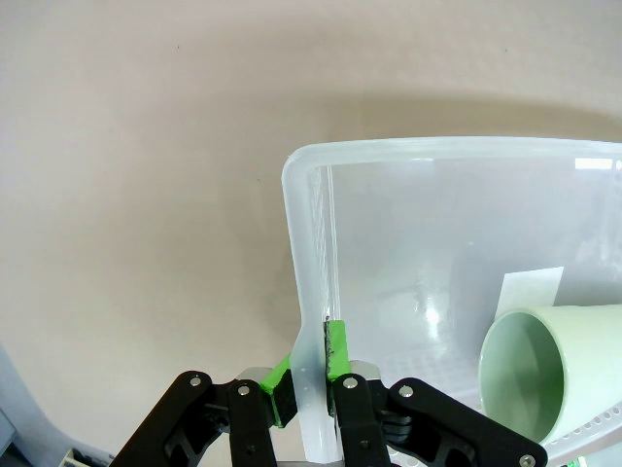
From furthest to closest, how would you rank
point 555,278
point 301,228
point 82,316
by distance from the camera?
1. point 82,316
2. point 555,278
3. point 301,228

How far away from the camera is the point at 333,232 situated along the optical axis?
7.92 inches

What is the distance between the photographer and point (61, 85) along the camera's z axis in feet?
0.591

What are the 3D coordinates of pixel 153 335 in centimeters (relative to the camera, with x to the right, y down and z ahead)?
(-12.6, 7.7, 25.5)

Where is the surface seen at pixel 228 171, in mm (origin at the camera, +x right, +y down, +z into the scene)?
(-47, -38, 196)

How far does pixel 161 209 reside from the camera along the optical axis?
0.211 metres

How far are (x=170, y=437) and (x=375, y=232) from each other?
153mm

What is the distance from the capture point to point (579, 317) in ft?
0.535

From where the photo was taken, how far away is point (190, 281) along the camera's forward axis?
0.229m

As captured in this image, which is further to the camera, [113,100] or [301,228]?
[113,100]

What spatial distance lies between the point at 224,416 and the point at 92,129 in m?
0.194

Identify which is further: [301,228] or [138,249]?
[138,249]

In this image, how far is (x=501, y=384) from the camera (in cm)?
20.7

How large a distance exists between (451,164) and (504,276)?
0.279 ft

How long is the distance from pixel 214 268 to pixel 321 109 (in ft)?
0.391

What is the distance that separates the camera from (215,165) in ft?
0.640

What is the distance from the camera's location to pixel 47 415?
0.355 m

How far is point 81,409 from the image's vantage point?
323mm

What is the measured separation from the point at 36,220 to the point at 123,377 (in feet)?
0.537

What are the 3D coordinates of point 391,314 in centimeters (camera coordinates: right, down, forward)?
(5.2, 4.9, 22.1)

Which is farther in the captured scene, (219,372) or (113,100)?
(219,372)

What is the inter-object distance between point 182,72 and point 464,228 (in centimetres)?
18.6

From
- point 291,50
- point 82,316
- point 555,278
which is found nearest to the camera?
point 291,50
